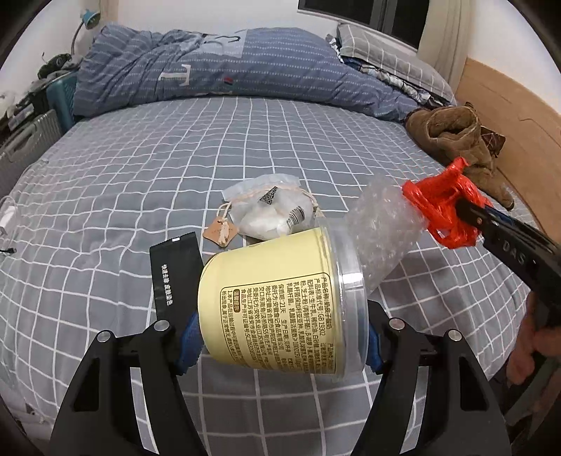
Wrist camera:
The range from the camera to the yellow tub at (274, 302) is 3.1 inches.
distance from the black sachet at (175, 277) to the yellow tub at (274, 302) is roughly 6.1 inches
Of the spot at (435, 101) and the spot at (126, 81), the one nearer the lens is the spot at (126, 81).
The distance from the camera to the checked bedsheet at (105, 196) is 10.3 inches.
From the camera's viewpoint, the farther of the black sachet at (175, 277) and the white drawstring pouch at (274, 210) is the white drawstring pouch.
